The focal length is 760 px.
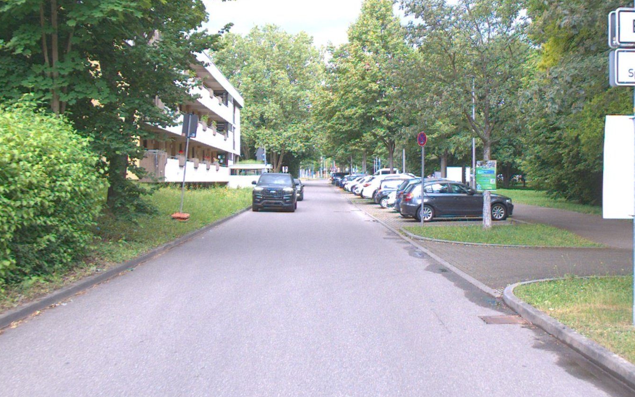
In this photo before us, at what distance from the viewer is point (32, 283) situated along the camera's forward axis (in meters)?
9.44

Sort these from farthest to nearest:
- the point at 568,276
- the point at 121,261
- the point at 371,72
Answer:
the point at 371,72
the point at 121,261
the point at 568,276

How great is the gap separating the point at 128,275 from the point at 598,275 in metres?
7.40

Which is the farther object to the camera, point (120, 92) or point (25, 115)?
point (120, 92)

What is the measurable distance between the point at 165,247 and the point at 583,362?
10.8 m

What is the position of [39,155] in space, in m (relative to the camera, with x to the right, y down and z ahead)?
(-3.62, -0.54, 10.14)

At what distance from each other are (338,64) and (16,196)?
37681 mm

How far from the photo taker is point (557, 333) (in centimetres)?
789

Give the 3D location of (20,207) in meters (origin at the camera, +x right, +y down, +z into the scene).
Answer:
(-3.47, 0.10, 9.12)

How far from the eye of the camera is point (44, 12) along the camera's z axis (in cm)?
1348

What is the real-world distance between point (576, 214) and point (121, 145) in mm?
19197

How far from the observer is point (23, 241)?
9.73 meters

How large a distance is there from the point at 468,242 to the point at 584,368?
11.8m

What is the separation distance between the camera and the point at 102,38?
15127 mm

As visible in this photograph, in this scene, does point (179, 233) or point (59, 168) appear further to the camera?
point (179, 233)

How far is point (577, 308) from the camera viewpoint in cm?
891

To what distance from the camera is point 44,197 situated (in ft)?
32.3

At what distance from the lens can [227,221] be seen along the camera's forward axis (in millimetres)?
27226

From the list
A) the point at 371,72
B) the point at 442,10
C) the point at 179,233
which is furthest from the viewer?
the point at 371,72

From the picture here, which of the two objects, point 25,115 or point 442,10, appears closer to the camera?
point 25,115

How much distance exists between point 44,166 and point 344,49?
41.1 meters

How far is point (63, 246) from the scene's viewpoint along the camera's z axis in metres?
11.2

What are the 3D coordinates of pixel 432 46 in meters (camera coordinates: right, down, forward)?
(3.17, -3.97, 20.67)
